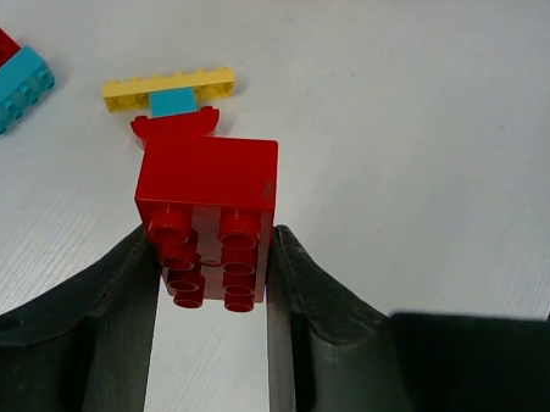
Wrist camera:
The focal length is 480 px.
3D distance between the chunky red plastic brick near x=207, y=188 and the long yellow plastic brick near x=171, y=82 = 24.8 cm
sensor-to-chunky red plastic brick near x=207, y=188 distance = 10.3 cm
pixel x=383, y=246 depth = 37.1 cm
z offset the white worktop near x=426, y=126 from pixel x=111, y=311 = 31.2 cm
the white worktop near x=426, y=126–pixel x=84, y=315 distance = 36.3 cm
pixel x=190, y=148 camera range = 10.8 cm
